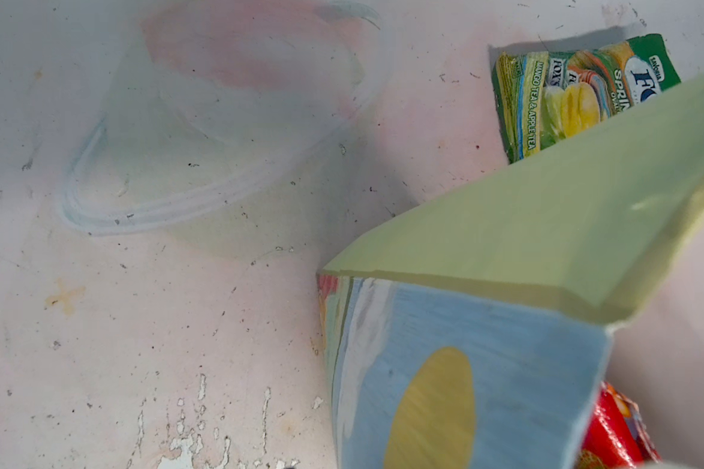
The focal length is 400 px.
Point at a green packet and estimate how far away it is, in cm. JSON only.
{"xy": [561, 92], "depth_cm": 33.2}
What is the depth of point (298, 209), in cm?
30.8
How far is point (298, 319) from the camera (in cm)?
30.2
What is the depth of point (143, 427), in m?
0.275
